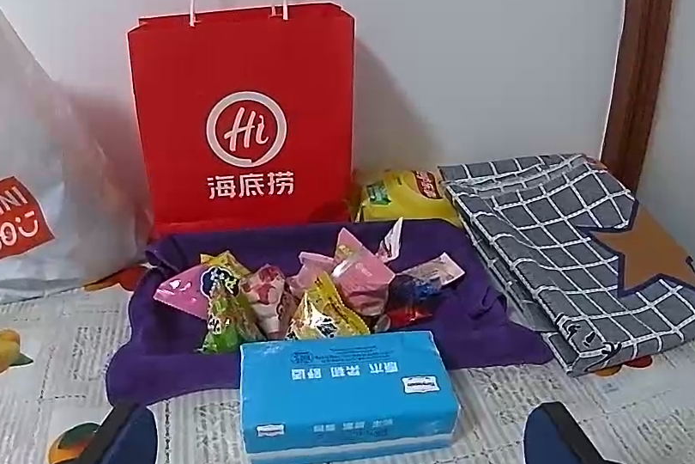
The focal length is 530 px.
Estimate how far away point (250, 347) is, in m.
0.399
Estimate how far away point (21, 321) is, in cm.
49.6
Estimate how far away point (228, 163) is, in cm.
55.0
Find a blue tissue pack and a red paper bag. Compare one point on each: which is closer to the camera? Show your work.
Blue tissue pack: pixel (352, 395), depth ≈ 36.2 cm
Red paper bag: pixel (243, 96), depth ≈ 51.1 cm
Compare the depths: 36.2 < 51.1
Answer: blue tissue pack
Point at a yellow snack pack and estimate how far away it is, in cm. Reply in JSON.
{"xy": [400, 193], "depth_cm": 65.0}
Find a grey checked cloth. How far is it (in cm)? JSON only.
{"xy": [528, 213], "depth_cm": 64.0}
